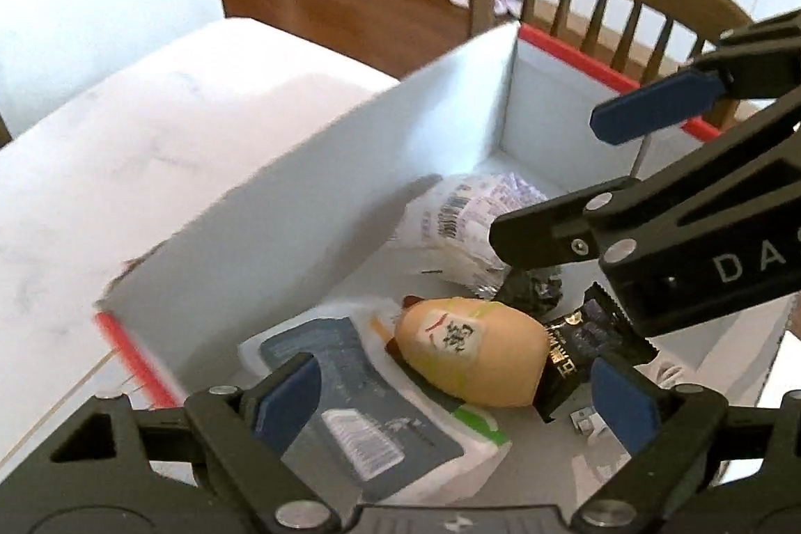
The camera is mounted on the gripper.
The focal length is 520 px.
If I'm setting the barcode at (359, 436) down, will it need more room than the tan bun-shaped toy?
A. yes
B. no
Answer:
B. no
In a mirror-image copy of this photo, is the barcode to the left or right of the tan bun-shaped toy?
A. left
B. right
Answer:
B. right
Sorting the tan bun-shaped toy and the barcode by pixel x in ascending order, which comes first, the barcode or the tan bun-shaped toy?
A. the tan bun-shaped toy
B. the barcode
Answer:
B. the barcode
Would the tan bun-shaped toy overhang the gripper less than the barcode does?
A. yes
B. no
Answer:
B. no
